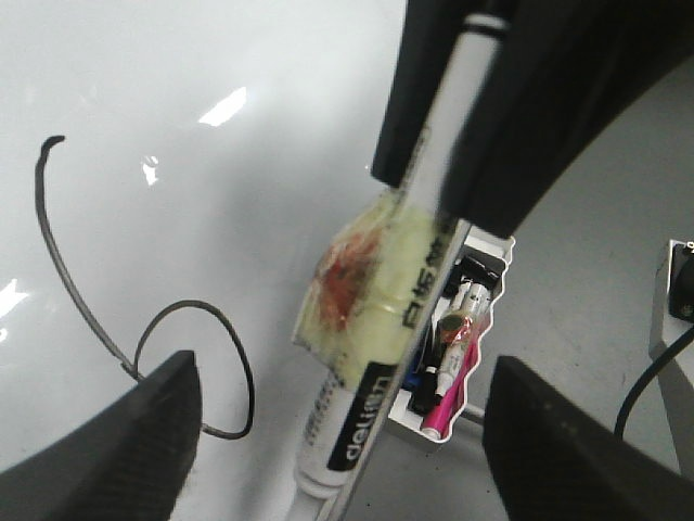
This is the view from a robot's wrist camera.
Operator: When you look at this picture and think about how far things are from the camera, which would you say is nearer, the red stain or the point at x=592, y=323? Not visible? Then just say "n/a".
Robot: The red stain is closest.
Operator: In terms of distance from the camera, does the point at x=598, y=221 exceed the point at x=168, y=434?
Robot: Yes.
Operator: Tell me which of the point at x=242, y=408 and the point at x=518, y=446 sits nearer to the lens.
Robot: The point at x=518, y=446 is nearer the lens.
